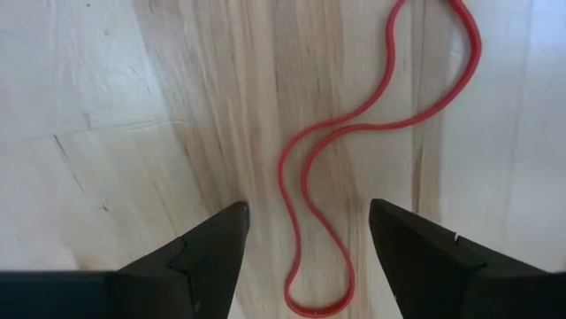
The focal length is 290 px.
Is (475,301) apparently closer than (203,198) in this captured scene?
Yes

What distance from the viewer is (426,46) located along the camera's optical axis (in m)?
0.098

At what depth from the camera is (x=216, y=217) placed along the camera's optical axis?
0.284 ft

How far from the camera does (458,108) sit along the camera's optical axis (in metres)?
0.105

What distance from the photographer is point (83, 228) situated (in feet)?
0.339

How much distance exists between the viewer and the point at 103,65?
0.294ft

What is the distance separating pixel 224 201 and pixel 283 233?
2.6cm

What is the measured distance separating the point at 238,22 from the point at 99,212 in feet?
0.268

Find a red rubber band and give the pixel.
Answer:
[304, 179]

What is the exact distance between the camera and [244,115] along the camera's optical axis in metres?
0.098

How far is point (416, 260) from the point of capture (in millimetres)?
76

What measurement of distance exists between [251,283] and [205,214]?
35 millimetres

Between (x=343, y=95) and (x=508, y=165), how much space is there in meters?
0.074

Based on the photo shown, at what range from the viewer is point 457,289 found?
0.200ft

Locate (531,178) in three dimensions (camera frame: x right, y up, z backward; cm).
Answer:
(10.1, -0.7, -11.5)

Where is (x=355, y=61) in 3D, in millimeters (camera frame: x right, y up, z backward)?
(24, 34, -97)

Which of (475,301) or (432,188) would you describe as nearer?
(475,301)

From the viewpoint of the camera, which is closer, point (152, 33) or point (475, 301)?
point (475, 301)
